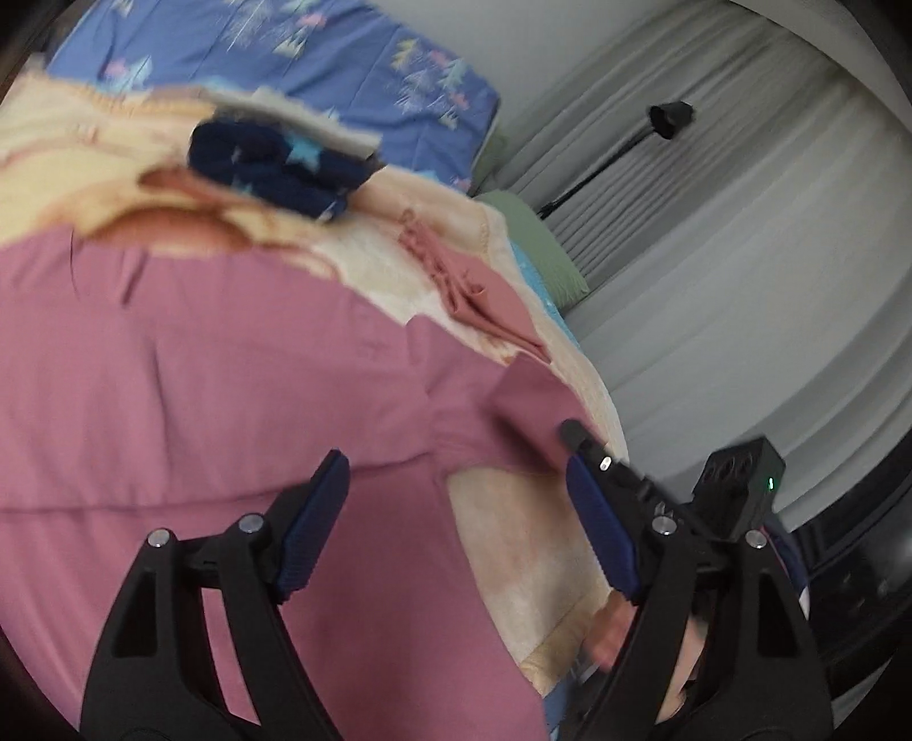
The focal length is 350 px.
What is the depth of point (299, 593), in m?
0.140
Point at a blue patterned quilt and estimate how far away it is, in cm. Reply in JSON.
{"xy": [385, 65], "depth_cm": 76.8}
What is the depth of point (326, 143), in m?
0.293
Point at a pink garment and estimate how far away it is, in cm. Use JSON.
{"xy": [476, 294], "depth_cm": 39.4}
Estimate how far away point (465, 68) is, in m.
0.915
